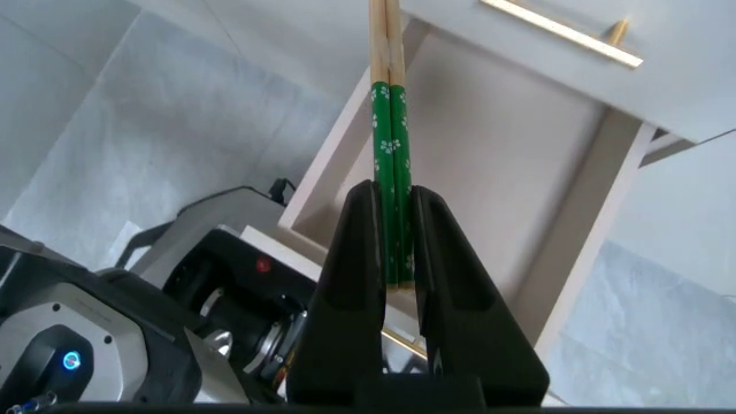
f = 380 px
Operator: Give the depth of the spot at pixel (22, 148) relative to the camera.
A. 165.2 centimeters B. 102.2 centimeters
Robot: B. 102.2 centimeters
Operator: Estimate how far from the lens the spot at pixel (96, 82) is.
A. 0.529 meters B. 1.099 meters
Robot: B. 1.099 meters
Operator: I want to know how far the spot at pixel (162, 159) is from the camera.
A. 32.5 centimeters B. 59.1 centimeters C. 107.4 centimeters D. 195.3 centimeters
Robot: C. 107.4 centimeters
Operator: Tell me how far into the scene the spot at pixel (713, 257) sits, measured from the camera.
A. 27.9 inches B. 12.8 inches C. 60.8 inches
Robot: A. 27.9 inches
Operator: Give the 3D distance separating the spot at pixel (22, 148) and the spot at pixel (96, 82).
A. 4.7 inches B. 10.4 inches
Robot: B. 10.4 inches
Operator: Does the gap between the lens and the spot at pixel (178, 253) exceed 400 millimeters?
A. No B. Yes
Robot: B. Yes
